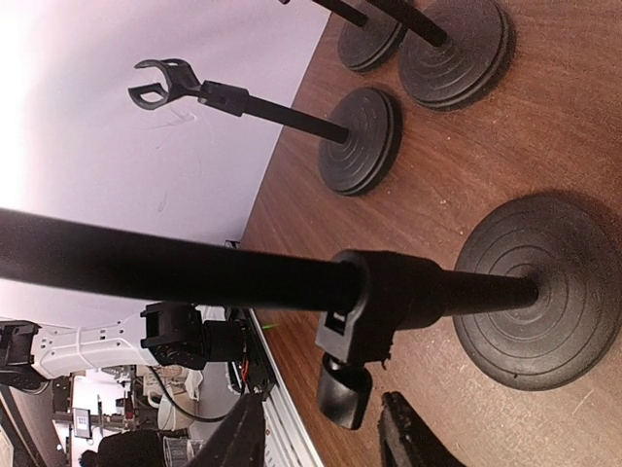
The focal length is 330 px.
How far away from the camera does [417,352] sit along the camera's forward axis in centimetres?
22.7

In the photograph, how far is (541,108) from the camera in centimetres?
16.7

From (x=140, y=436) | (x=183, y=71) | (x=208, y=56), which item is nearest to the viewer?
(x=183, y=71)

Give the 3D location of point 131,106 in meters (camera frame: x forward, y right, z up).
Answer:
(0.431, -0.285, 0.193)

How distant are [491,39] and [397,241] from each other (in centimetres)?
17.5

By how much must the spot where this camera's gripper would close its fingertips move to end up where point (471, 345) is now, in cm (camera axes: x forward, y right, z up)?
(8.6, 9.4, -1.5)

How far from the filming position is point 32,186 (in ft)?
1.36

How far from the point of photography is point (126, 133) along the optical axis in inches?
17.77

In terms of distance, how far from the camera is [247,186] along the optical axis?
584mm

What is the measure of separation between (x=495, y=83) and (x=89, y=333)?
0.53 m

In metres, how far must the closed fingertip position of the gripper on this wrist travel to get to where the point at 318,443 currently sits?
0.27

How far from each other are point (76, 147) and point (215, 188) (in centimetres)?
25.8

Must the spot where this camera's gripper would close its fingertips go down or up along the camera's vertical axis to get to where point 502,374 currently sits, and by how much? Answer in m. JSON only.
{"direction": "down", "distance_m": 0.028}

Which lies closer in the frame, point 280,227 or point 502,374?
point 502,374

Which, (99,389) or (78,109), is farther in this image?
(99,389)

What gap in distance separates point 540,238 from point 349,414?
14.3 centimetres

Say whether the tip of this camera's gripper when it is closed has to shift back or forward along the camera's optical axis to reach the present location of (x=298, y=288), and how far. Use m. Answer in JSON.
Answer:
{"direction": "back", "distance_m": 0.020}

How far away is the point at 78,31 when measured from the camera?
332 mm

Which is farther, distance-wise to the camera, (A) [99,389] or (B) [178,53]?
(A) [99,389]

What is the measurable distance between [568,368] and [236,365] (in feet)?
1.59

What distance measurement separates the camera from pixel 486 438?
0.537ft

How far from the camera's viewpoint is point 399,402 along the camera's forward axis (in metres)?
0.08

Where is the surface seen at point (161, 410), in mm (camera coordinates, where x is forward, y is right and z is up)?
(666, -377, -438)

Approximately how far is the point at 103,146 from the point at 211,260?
20.45 inches

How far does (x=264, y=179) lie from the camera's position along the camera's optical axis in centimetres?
51.4

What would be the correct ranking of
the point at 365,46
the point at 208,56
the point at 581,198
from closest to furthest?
1. the point at 581,198
2. the point at 365,46
3. the point at 208,56

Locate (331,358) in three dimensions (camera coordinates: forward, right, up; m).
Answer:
(0.084, 0.004, -0.034)
